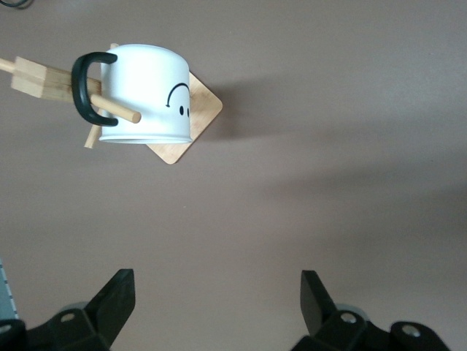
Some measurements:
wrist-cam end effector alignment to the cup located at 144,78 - 73 mm left; 144 mm up
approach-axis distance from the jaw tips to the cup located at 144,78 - 105 mm
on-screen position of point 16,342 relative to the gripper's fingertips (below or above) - below
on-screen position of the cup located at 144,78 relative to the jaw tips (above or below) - above
